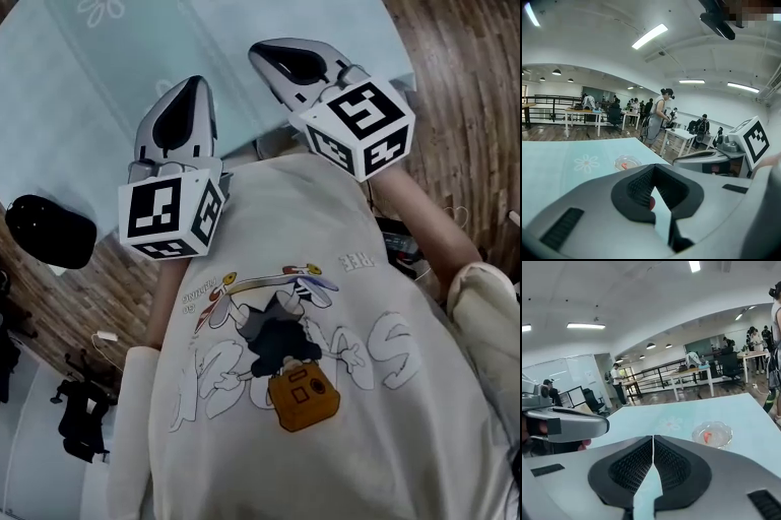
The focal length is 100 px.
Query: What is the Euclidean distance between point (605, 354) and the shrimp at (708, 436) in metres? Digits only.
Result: 4.63
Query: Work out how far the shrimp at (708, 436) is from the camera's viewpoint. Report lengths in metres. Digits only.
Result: 0.35
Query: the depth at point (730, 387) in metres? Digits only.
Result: 2.10
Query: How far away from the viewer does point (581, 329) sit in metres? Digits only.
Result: 2.95
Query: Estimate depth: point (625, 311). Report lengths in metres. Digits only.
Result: 3.14
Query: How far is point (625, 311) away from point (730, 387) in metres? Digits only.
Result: 4.29
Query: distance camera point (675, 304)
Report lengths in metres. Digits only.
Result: 2.43
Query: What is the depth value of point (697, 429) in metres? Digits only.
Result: 0.40
